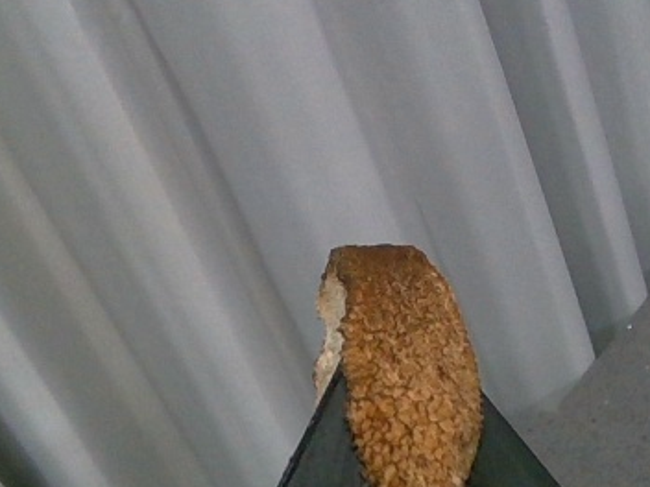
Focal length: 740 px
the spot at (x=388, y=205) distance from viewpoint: 0.523 metres
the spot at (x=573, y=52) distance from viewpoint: 0.607 metres
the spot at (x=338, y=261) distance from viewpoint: 0.102 metres
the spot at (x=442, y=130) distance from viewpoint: 0.581 metres
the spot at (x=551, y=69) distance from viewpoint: 0.609 metres
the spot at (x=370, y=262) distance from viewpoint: 0.099 metres
